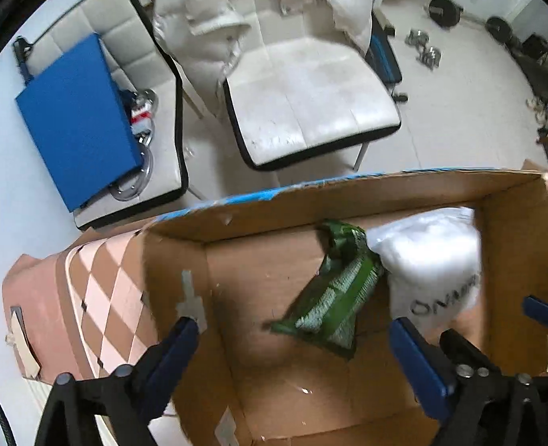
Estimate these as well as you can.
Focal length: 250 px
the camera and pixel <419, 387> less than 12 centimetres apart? Yes
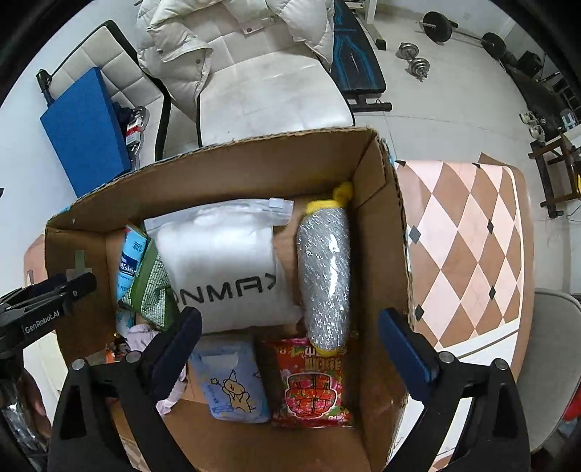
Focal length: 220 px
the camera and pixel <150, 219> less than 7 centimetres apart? No
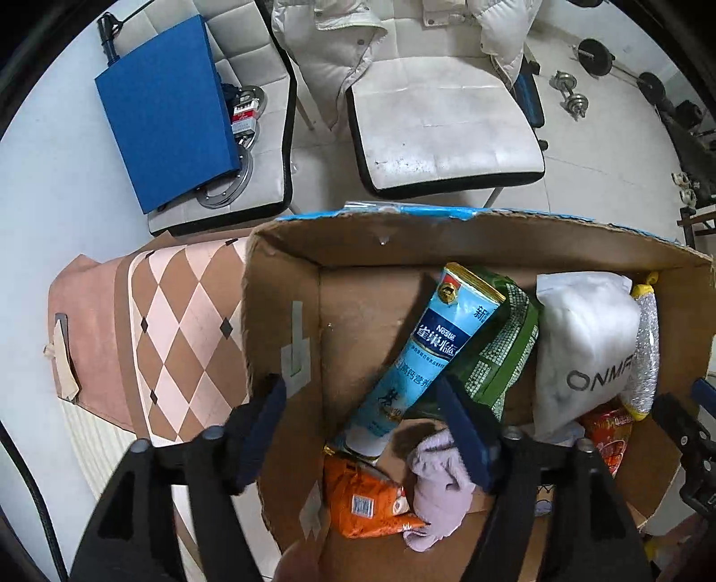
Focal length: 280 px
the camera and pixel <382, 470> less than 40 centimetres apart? Yes
